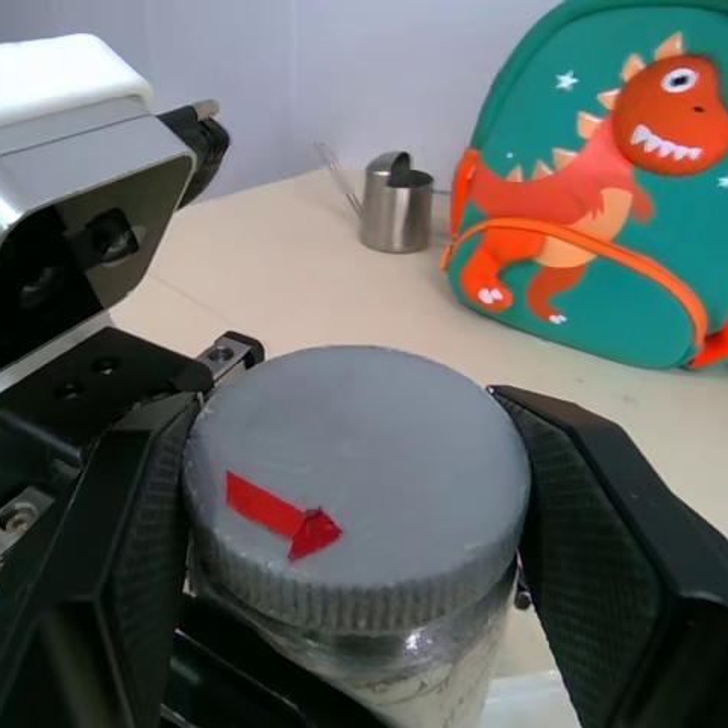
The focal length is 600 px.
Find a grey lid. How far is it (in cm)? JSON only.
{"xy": [372, 436], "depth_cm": 8.7}
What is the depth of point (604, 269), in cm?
44.8
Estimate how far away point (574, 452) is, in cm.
7.5
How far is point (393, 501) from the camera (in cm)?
7.7
